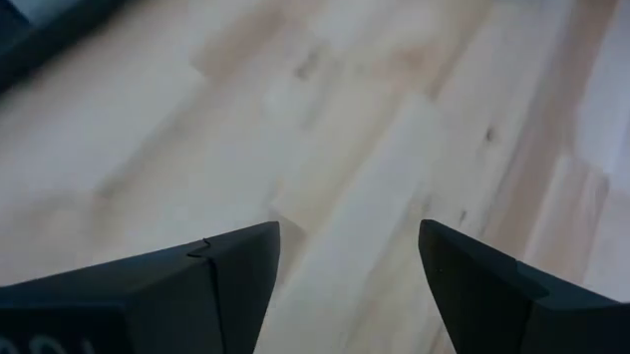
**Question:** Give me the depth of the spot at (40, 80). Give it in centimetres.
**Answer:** 22.7 centimeters.

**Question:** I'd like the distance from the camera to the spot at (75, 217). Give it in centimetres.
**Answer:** 19.7 centimeters.

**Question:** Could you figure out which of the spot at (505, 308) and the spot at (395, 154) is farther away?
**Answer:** The spot at (395, 154).

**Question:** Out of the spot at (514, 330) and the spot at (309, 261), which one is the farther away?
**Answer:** The spot at (309, 261).

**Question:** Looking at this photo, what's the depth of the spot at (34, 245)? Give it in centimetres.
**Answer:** 18.9 centimeters.

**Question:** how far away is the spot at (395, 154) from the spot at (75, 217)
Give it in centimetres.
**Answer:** 21.5 centimeters.

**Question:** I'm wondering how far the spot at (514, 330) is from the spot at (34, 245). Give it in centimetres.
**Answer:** 24.0 centimeters.

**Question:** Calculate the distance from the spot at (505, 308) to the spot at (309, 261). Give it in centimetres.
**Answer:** 15.1 centimeters.

